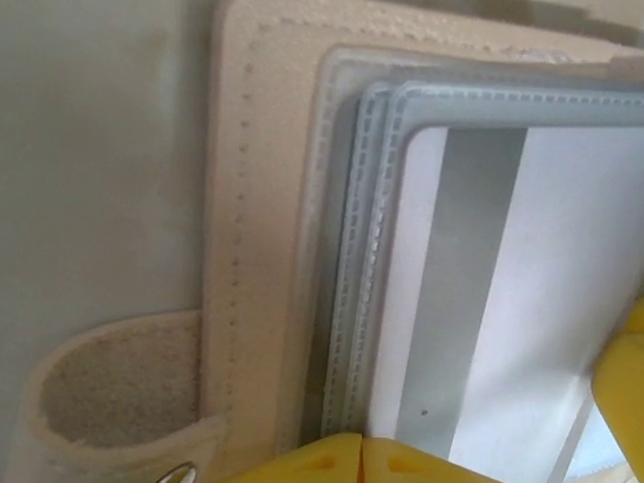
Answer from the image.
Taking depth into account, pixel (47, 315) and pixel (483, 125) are 6.1 centimetres apart.
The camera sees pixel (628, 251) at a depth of 9.8 centimetres.
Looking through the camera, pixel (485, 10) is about 7.4 centimetres away.
